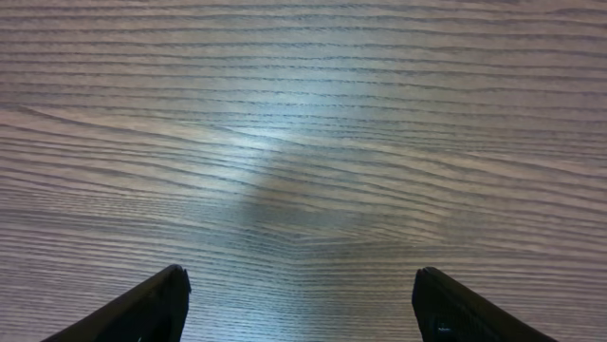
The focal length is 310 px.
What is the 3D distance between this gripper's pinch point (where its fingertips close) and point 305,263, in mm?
138

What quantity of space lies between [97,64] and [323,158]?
173 millimetres

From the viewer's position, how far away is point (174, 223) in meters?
0.222

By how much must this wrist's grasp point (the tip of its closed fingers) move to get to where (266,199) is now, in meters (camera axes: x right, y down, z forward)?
(-0.025, -0.013, 0.130)

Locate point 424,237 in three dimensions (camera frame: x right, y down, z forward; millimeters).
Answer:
(94, 52, 232)

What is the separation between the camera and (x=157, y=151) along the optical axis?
21.9cm

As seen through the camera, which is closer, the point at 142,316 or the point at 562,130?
the point at 142,316

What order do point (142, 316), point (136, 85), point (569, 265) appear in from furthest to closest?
point (569, 265) → point (136, 85) → point (142, 316)

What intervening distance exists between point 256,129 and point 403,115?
109 mm

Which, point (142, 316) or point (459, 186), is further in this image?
point (459, 186)

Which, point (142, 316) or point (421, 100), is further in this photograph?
point (421, 100)

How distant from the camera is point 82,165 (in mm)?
216

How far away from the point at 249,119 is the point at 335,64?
7.4 centimetres

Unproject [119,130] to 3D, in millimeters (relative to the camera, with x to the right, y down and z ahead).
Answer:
(-128, -28, 217)

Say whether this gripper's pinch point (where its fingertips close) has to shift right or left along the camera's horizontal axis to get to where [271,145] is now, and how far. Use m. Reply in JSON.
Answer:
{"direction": "left", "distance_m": 0.021}

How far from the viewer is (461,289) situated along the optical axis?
0.075 meters

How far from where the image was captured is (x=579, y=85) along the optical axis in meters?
0.233

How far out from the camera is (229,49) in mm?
219

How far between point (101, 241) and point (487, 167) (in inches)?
11.47

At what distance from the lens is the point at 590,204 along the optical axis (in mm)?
238

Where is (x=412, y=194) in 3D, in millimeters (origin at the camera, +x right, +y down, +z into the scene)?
(83, 18, 230)

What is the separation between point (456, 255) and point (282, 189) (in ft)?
0.468

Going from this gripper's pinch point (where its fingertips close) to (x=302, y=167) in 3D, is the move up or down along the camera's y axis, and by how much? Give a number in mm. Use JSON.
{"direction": "up", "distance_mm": 36}

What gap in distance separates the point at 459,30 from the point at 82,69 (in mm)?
273

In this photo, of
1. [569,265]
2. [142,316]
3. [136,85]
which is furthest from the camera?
[569,265]

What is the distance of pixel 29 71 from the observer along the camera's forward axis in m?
0.212

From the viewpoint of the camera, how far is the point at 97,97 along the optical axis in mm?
215
